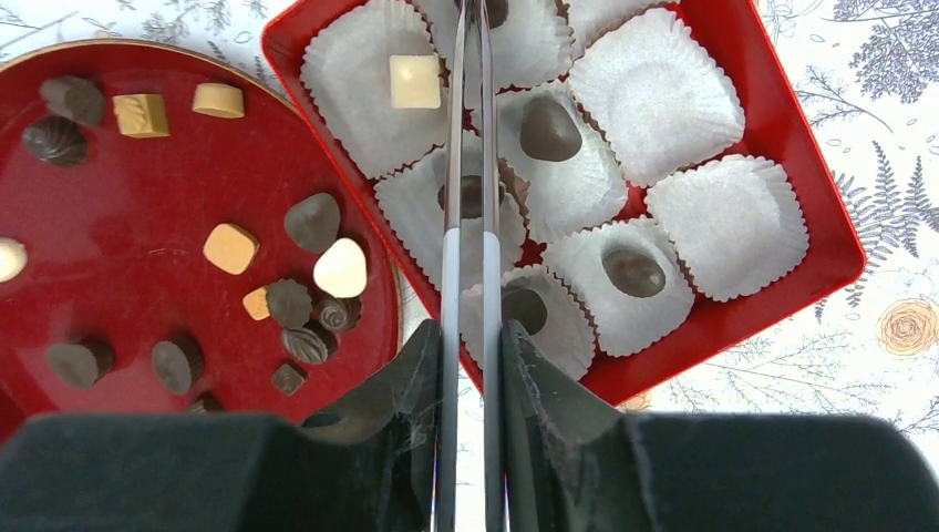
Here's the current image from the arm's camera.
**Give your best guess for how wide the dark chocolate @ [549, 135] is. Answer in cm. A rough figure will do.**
3

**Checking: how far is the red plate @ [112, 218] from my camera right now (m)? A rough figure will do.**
0.30

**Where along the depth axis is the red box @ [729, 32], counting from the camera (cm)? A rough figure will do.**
24

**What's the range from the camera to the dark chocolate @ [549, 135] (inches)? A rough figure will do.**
10

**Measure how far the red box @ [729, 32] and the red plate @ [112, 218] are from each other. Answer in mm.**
368

